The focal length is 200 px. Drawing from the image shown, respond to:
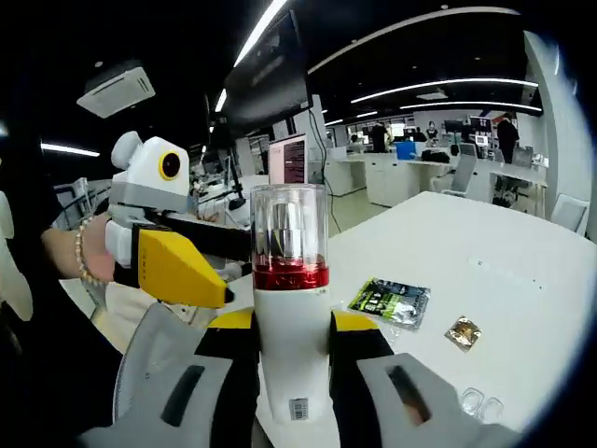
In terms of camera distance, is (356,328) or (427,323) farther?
(427,323)

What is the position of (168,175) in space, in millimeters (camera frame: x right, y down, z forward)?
(-115, -45, 147)

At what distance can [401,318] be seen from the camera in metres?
0.31

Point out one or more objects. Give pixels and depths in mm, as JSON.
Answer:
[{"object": "pump bottle", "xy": [290, 308], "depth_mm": 85}]

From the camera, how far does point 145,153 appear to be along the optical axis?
0.405 feet

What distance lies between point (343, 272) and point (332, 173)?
11.121 feet

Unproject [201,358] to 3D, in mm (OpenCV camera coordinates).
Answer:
(-35, 51, 56)

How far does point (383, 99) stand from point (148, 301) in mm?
6381

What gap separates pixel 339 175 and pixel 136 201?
3799 millimetres

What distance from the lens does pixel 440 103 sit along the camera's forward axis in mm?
3764

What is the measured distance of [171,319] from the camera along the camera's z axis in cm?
25.5

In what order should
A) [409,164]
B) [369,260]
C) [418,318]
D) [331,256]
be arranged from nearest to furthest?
[418,318] < [369,260] < [331,256] < [409,164]

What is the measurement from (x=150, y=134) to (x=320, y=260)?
17.271 feet

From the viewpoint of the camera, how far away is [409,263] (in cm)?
45.9

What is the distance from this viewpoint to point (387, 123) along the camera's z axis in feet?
16.92

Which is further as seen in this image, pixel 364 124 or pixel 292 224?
pixel 364 124

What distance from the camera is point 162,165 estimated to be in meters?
0.14

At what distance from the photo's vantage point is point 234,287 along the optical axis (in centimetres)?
52.9
